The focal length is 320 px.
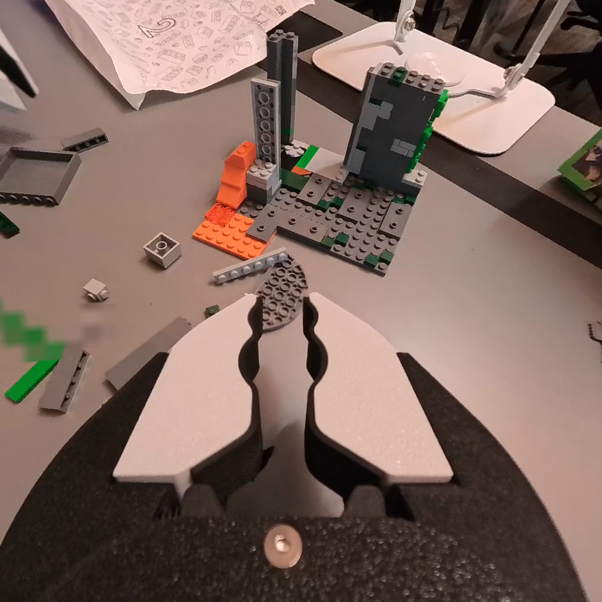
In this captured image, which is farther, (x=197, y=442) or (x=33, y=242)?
(x=33, y=242)

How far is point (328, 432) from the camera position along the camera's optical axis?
2.77 inches

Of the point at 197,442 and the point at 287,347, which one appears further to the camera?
the point at 287,347

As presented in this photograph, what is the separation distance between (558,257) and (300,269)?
19.1 cm

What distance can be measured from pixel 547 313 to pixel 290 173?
203 millimetres

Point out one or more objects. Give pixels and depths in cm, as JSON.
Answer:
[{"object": "dark half-round plate", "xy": [283, 292], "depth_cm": 20.1}]

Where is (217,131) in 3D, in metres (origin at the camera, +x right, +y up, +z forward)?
(-0.073, 0.146, 0.286)

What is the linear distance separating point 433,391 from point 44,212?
0.264m

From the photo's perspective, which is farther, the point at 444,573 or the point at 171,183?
the point at 171,183

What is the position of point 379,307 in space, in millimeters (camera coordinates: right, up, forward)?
(49, -5, 207)

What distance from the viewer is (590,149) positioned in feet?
0.889

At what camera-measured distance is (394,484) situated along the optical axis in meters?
0.061

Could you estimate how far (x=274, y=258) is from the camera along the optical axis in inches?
8.15

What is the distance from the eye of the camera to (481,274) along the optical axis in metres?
0.231

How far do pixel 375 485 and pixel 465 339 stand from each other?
0.164 metres

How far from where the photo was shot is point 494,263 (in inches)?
9.39

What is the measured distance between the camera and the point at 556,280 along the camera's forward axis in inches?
9.31

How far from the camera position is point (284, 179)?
0.824 ft
